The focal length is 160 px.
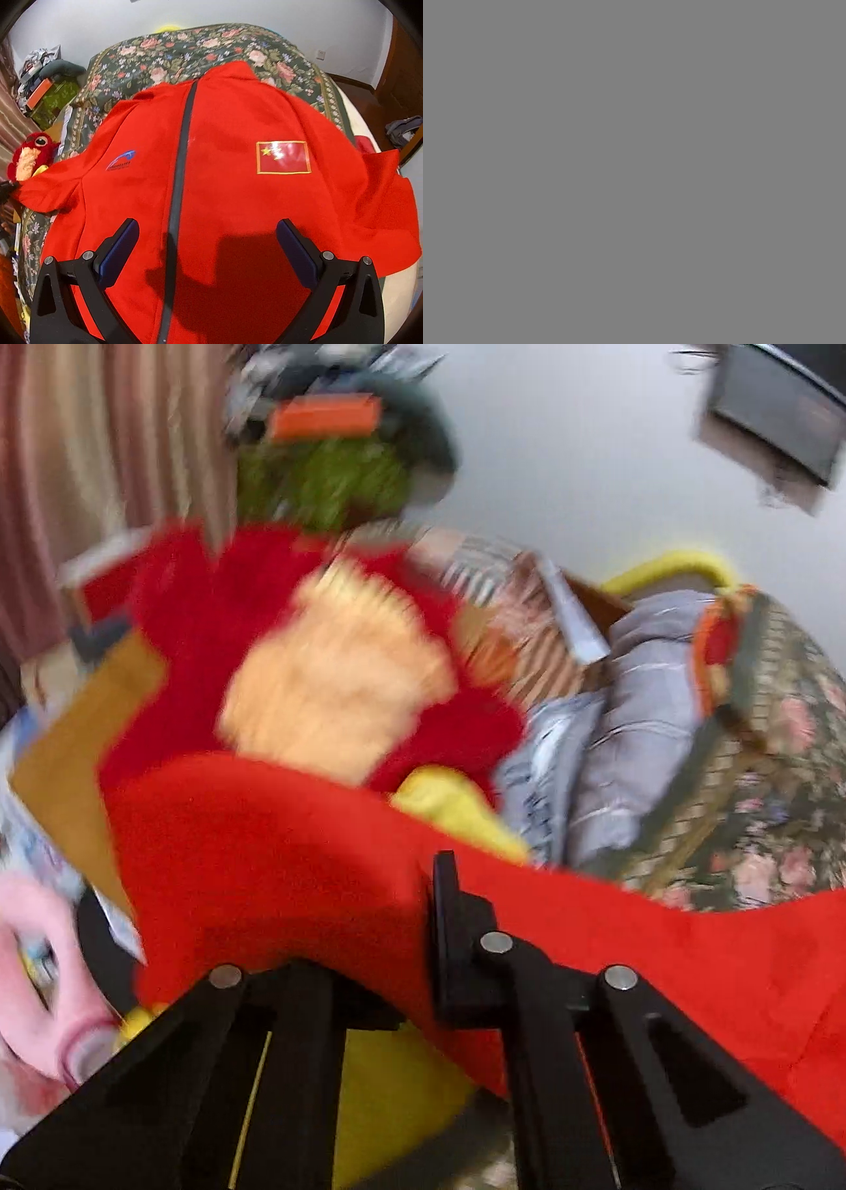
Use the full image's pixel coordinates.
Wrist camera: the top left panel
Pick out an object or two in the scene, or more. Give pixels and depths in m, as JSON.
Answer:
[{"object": "red jacket", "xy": [225, 198], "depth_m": 0.153}, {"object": "floral bedspread", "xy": [164, 55], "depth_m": 0.352}]

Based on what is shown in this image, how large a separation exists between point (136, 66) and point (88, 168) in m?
0.29

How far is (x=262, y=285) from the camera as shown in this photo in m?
0.11

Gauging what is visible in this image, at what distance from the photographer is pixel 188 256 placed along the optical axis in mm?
140

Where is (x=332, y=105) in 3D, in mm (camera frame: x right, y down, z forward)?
(275, -151, 253)

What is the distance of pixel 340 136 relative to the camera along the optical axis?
0.570 feet

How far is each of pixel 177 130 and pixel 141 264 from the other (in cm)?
16.2

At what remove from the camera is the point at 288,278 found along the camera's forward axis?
11.0cm

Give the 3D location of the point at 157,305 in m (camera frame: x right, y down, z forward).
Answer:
(-0.050, 0.133, 0.122)

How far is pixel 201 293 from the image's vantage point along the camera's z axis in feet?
0.40

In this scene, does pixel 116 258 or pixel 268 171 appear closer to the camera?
pixel 116 258

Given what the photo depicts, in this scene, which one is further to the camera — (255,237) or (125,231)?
(255,237)

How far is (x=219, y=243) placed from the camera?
5.45 inches

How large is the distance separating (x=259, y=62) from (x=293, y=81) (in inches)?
3.26

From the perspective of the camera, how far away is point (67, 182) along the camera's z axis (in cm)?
25.1

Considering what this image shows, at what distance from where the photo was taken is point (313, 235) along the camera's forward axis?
0.12 m

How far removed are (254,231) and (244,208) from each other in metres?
0.02

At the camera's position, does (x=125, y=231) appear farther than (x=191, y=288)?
No
